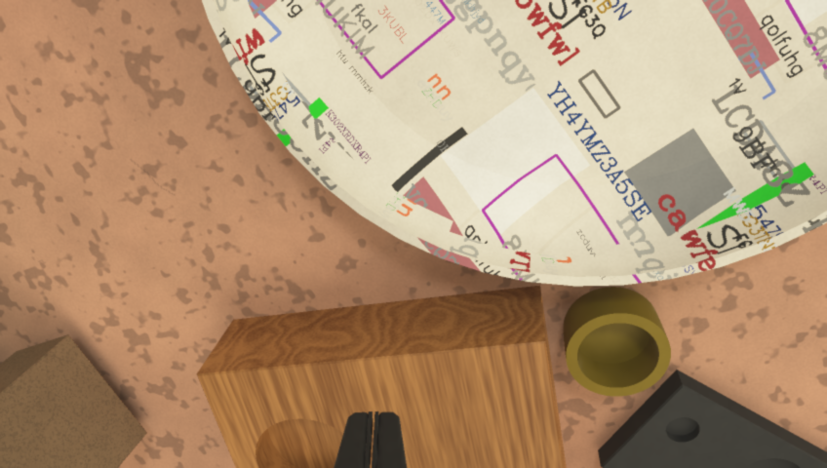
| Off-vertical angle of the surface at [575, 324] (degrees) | 0° |
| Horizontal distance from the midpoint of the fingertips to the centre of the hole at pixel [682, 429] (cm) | 10.1 centimeters |
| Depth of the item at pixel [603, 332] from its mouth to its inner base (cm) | 1.2 centimeters |
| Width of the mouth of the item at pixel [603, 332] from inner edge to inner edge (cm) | 2.4 centimeters |
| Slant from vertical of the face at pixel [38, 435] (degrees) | 10° |
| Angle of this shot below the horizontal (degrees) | 63° |
